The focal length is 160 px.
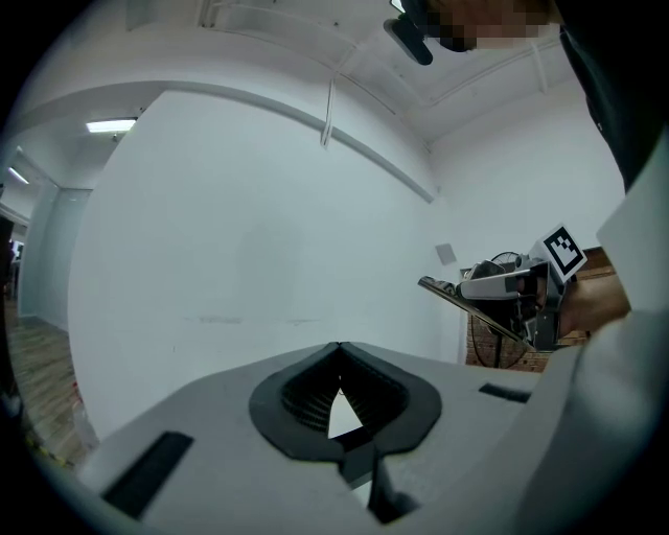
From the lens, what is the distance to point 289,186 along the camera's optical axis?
2.202 ft

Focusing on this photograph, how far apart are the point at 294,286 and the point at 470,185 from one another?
194.4 cm

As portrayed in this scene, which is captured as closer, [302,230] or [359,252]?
[302,230]

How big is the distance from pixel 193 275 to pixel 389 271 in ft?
3.173

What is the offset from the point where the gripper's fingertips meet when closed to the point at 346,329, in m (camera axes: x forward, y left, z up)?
(0.616, -0.047, -0.254)

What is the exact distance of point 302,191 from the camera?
0.705m

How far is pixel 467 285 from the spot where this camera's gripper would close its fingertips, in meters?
0.178

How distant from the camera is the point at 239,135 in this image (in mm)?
560

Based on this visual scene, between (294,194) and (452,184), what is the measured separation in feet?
5.806

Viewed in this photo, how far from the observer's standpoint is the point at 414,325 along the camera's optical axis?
102.9cm

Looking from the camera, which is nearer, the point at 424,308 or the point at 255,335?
the point at 255,335

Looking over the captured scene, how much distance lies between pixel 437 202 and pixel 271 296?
71.61 inches

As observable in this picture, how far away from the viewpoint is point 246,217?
0.559 m

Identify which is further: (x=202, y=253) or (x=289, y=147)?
(x=289, y=147)

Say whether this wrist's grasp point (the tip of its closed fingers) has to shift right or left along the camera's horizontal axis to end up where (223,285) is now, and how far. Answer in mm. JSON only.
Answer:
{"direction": "left", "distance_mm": 402}

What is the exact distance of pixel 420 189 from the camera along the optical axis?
4.350 feet

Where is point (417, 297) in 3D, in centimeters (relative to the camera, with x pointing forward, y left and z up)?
(108.9, -61.4, -23.6)

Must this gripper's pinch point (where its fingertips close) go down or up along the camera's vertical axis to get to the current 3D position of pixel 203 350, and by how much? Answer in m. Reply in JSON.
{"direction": "down", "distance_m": 0.241}

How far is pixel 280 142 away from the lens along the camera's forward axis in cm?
67.1

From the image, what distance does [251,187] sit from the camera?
1.900 ft

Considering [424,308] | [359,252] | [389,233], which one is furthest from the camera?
[424,308]

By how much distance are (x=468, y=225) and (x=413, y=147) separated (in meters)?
1.041

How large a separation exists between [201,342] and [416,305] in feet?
4.078

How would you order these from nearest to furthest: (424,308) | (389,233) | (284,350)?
(284,350) < (389,233) < (424,308)

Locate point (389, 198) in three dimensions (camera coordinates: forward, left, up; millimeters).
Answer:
(1071, -396, 495)

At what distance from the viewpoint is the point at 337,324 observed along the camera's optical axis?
70.5 centimetres

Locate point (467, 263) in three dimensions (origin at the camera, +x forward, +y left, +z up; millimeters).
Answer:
(1236, -1250, 17)
